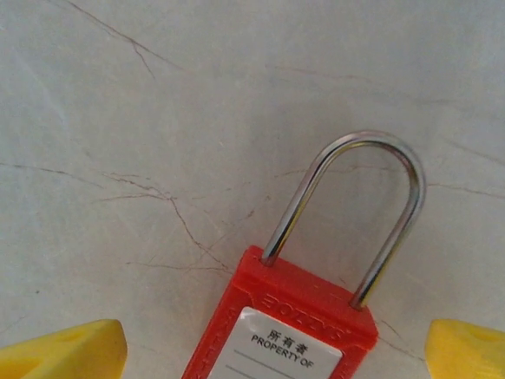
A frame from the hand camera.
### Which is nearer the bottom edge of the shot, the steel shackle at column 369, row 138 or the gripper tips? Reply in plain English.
The gripper tips are closer to the bottom edge than the steel shackle at column 369, row 138.

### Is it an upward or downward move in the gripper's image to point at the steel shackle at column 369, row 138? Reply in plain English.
Judging by the wrist camera, the tool tip reaches alignment with the steel shackle at column 369, row 138 by moving up.

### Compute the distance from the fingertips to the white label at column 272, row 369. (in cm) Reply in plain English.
Distance from the fingertips to the white label at column 272, row 369: 1cm.

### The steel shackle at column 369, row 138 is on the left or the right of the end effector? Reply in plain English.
With the gripper as reference, the steel shackle at column 369, row 138 sits to the right.

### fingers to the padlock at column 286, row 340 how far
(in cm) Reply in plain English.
The padlock at column 286, row 340 lies roughly 1cm from the fingertips.

